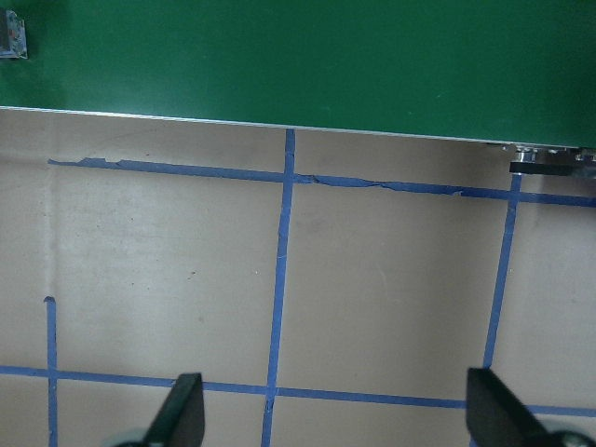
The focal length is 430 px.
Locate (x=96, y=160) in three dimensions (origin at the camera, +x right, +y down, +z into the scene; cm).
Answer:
(-21.1, -6.5, 44.9)

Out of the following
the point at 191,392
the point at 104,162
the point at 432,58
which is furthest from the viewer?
the point at 104,162

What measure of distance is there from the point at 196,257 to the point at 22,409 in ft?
0.890

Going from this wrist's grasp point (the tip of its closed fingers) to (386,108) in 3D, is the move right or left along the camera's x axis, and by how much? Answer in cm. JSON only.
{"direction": "right", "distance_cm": 6.2}

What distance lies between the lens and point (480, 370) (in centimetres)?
14.1

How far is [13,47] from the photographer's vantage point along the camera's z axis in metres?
0.361

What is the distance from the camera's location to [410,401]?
490 mm

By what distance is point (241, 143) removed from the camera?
1.465 ft

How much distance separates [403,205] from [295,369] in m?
0.216

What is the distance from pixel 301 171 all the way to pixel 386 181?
0.089 m

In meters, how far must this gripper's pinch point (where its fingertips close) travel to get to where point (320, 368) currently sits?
0.340

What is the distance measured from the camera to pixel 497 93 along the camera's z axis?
371 millimetres

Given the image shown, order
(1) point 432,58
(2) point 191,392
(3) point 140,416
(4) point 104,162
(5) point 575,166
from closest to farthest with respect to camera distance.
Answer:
(2) point 191,392
(1) point 432,58
(5) point 575,166
(4) point 104,162
(3) point 140,416

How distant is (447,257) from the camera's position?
1.526 ft

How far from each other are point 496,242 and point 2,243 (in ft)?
1.737

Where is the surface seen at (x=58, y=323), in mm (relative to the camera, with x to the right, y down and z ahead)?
(-266, 110, 476)

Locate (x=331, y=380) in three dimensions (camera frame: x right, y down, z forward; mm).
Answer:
(36, 176, 486)

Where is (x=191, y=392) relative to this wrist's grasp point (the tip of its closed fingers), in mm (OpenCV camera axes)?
(-44, -7, -30)

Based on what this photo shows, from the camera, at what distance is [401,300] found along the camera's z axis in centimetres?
47.2

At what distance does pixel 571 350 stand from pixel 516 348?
0.063 m

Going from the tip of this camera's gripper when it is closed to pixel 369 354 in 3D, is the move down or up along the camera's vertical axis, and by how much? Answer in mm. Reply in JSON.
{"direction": "down", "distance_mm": 88}

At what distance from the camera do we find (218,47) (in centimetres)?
36.6

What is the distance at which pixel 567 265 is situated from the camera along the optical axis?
0.467 meters

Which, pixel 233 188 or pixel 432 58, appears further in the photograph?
pixel 233 188

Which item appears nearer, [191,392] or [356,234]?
[191,392]

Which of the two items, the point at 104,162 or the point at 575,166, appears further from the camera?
the point at 104,162

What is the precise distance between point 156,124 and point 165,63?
8.9cm
